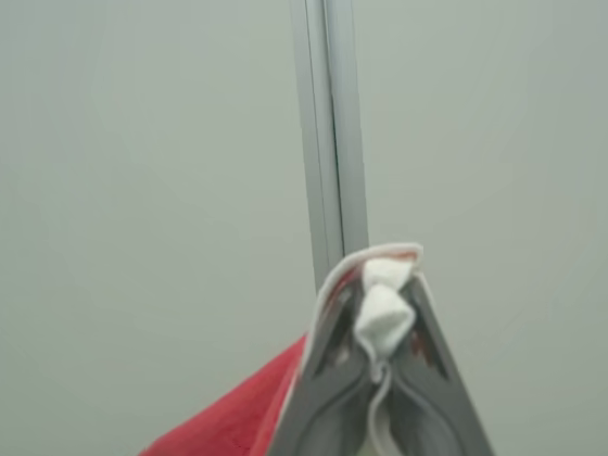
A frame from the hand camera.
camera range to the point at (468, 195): 22.4 inches
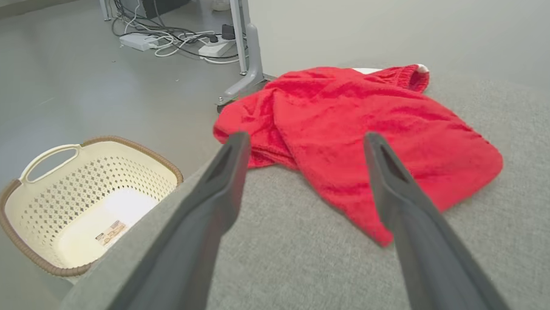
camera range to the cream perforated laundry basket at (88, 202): 29.2 inches
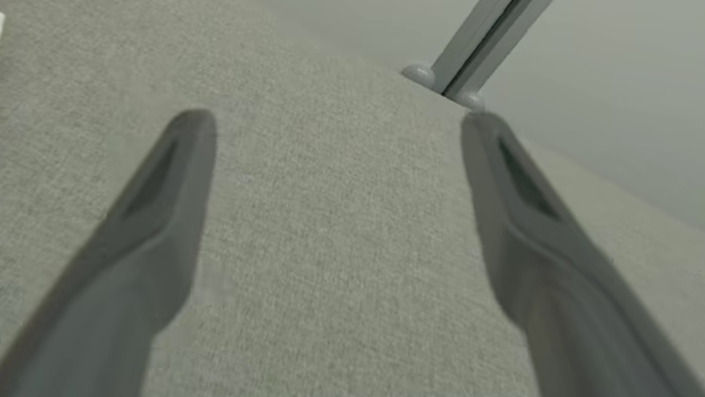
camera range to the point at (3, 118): 9.4 inches
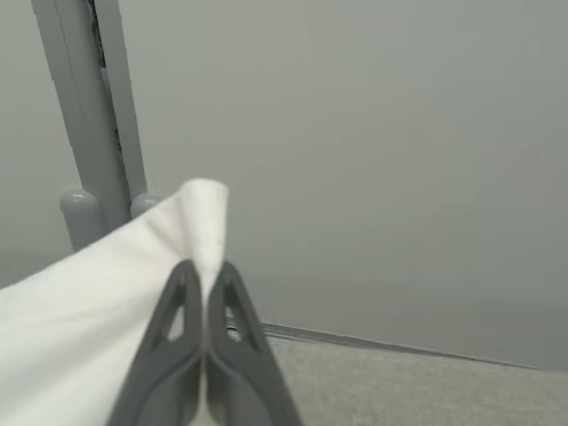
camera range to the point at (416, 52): 14.0 inches
